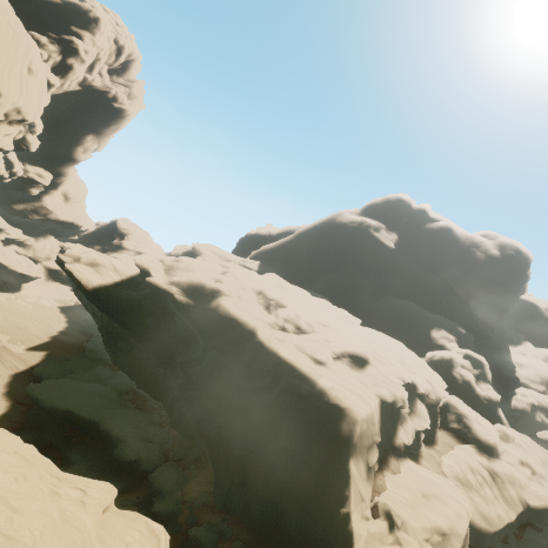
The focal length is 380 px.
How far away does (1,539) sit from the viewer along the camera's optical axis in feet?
17.1

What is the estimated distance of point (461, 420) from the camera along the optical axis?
33482mm

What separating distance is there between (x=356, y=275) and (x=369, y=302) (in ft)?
17.2

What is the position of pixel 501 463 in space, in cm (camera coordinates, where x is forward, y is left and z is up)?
(3030, -1829, -1506)

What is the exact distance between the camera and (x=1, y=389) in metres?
40.8

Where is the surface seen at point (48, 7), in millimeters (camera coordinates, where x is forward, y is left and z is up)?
(49751, 30091, 35908)

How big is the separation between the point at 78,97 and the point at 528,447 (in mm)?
75313

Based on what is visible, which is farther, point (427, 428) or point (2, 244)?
point (2, 244)

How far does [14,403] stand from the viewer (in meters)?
39.6

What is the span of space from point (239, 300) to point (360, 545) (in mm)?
17812

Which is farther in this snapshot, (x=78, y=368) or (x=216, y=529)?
(x=78, y=368)

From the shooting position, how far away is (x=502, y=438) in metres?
34.4

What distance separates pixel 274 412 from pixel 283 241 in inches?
1937

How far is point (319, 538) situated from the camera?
1896cm

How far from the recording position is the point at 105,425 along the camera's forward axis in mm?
31435

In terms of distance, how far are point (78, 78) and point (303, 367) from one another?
2271 inches

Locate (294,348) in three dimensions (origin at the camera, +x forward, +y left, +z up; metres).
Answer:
(27.43, -1.58, -5.25)

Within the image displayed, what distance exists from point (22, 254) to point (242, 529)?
2628 inches

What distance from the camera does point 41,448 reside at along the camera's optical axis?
109 ft

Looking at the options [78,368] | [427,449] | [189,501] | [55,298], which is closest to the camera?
[189,501]

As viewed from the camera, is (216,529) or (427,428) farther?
(427,428)

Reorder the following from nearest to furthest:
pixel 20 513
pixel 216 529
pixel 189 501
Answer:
pixel 20 513 → pixel 216 529 → pixel 189 501

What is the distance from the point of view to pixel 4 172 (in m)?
54.9
